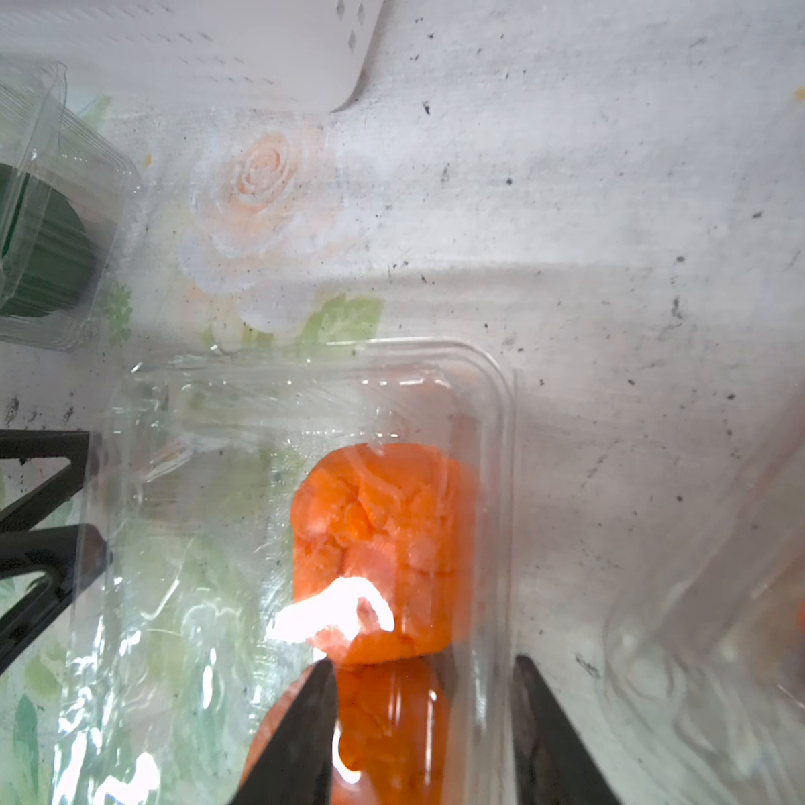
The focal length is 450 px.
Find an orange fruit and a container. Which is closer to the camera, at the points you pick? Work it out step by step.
Orange fruit: at (380, 504), depth ≈ 13.4 cm
Container: at (200, 630), depth ≈ 20.2 cm
Depths: 13.4 < 20.2
Closer: orange fruit
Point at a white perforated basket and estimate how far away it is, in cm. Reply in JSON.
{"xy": [267, 54], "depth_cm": 15.5}
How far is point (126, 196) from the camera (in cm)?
25.7
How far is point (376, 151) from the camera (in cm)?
19.4
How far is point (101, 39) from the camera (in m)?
0.181
